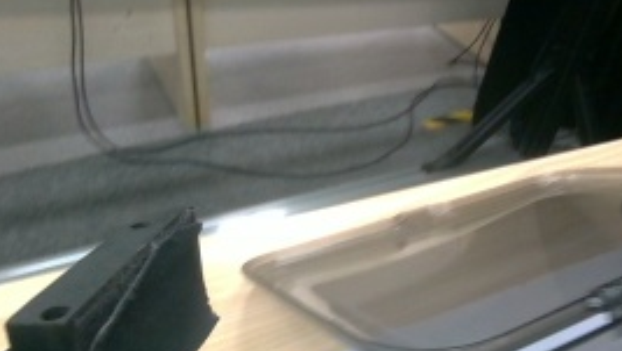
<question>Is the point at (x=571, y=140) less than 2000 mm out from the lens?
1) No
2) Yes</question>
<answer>2</answer>
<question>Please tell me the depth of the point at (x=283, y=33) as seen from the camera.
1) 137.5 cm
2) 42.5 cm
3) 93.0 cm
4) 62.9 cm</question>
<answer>1</answer>
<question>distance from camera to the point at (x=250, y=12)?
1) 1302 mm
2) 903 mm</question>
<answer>1</answer>
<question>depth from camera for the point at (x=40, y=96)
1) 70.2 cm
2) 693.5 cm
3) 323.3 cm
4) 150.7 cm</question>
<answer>4</answer>
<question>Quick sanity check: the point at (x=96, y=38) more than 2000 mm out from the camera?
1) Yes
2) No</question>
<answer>2</answer>
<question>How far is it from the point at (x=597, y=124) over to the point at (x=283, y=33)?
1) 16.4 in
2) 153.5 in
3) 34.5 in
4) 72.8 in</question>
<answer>3</answer>
